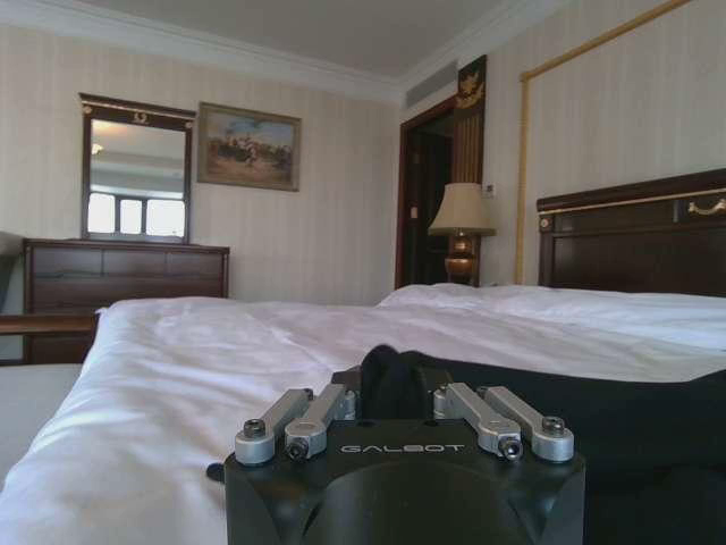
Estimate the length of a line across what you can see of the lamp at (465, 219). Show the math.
True size ≈ 59.5 cm
Edges: (447, 272), (478, 184)
Size in pixels = √((478 − 447)² + (272 − 184)²) = 93 px
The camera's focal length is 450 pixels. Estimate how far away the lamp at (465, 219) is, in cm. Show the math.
Distance = focal length × true size ÷ size in pixels = 450 × 59.5 ÷ 93 = 287.9 cm
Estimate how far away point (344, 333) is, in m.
0.953
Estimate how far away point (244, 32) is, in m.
3.287
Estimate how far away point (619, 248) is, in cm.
213.5
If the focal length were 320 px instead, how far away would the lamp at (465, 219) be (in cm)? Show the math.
Distance = focal length × true size ÷ size in pixels = 320 × 59.5 ÷ 93 = 204.7 cm
